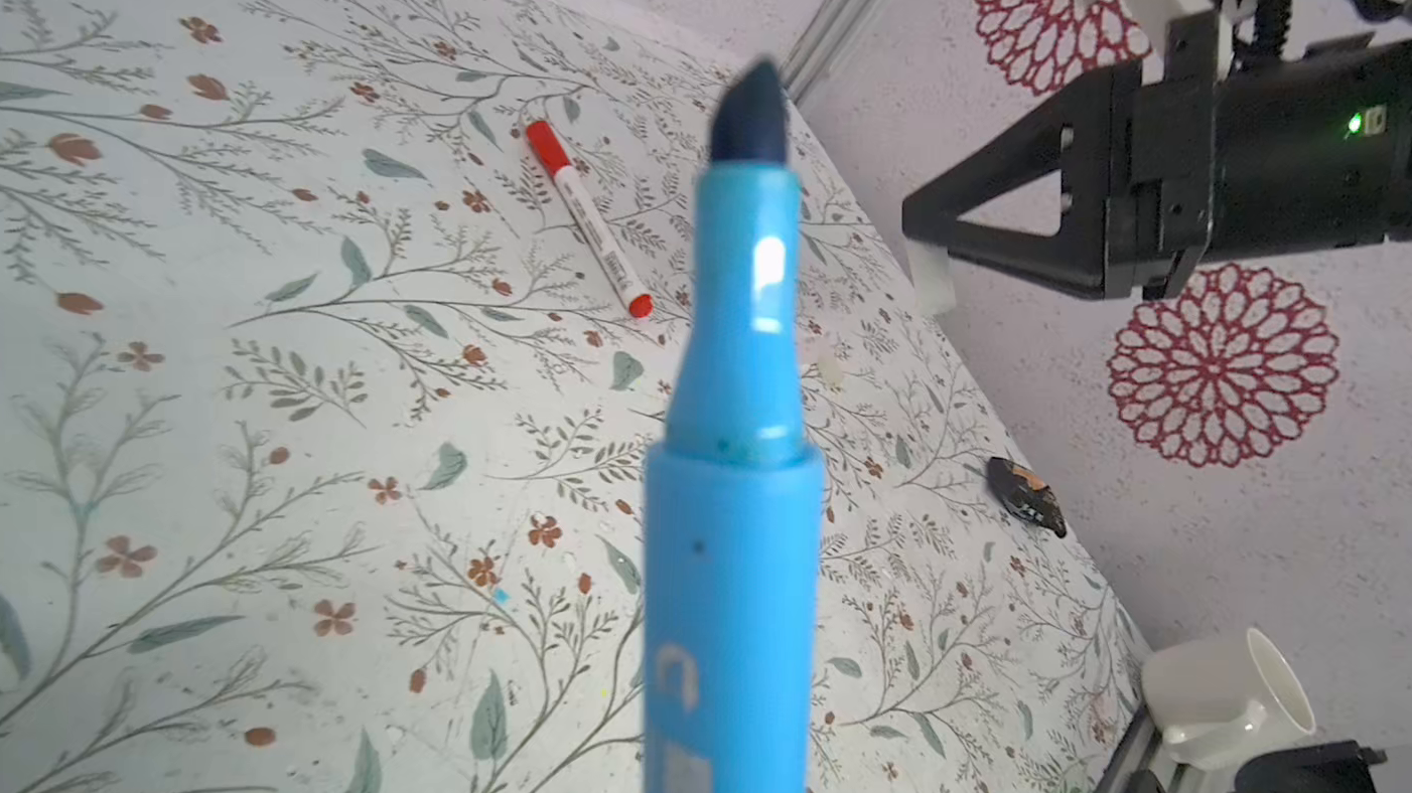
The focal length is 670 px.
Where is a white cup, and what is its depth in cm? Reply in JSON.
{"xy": [1224, 694], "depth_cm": 51.8}
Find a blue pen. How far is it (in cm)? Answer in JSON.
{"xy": [733, 472], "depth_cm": 5.1}
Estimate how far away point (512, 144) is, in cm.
44.1
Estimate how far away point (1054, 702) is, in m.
0.496
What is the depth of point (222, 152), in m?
0.310
